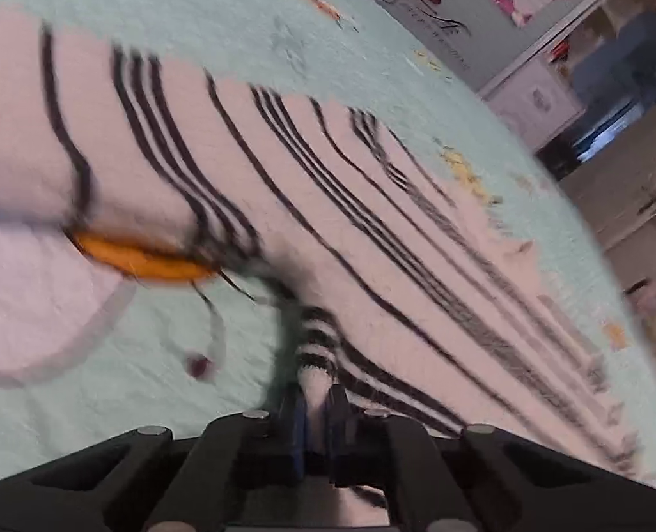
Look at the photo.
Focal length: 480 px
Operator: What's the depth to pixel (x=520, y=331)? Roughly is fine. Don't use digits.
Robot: thirty-two centimetres
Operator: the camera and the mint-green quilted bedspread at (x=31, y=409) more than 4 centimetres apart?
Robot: yes
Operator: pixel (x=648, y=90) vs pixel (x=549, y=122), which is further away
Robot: pixel (x=648, y=90)
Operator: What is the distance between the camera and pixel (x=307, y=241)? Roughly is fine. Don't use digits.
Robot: nineteen centimetres
